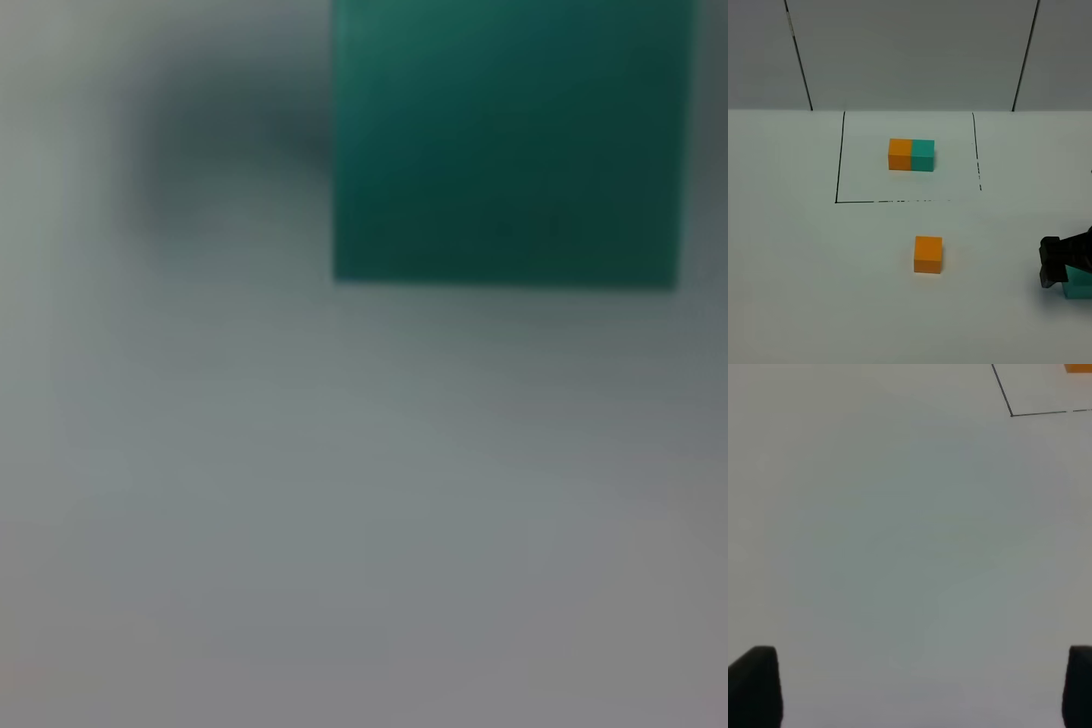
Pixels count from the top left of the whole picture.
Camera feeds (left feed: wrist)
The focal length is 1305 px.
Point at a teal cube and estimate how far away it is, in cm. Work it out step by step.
Location: (511, 108)
Edge pixels: (336, 99), (686, 108)
Span in the image = √((686 - 336)² + (108 - 99)²) = 350 px
Real span ≈ 4.0 cm
Distance = focal length · real span / span in the image = 1305 · 4.0 / 350 = 14.9 cm
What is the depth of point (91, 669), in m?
0.206
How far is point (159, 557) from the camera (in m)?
0.199
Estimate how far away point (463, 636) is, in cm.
19.4
